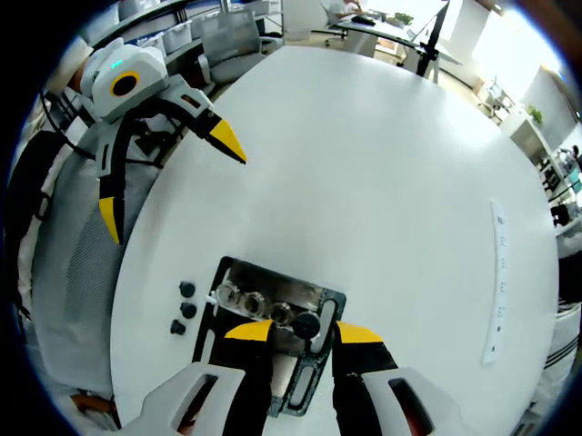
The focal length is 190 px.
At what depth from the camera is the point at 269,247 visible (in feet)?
0.666

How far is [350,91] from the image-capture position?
11.84 inches

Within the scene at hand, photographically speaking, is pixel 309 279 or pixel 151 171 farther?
pixel 151 171

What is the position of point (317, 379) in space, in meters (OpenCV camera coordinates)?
(0.019, 0.153, 0.154)

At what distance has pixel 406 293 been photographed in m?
0.184

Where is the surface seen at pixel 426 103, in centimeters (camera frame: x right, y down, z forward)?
(29.9, -30.2, 30.8)

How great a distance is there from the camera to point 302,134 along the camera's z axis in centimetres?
25.5

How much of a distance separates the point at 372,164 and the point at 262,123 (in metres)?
0.177

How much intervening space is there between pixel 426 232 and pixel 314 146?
18.8cm

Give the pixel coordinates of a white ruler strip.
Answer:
[497,273]

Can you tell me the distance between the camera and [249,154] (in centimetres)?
24.3

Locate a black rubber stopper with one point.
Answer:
(306, 323)

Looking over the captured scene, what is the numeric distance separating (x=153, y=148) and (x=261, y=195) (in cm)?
143.2

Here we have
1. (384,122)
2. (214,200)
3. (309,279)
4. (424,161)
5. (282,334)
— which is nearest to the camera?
(282,334)

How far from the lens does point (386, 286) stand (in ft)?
0.616

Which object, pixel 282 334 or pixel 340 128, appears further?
pixel 340 128

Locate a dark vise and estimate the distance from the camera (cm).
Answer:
(314, 376), 15.5 cm

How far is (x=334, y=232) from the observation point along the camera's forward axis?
20.8 centimetres

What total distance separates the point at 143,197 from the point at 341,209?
11.93 inches

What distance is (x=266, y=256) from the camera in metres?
0.200
